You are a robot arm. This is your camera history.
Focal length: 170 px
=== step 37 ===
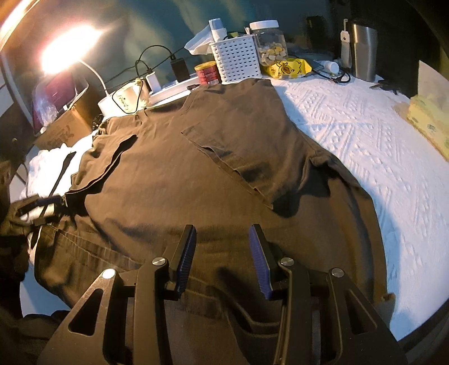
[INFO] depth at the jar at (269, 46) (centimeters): 28.4
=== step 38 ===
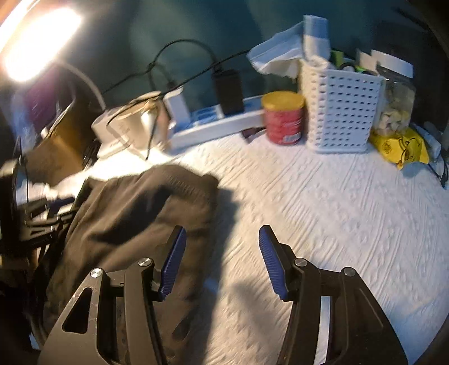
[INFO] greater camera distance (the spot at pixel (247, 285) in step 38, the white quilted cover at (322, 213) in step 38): white quilted cover at (322, 213) in step 38
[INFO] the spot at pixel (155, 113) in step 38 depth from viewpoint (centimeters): 23.1
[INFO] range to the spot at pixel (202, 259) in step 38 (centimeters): 14.2
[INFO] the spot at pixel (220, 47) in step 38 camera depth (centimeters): 19.8
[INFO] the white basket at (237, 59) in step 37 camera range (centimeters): 31.5
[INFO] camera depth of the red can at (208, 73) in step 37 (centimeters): 36.0
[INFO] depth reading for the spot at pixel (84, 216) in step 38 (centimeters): 17.7
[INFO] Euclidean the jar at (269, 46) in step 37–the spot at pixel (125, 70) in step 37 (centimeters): 45.2
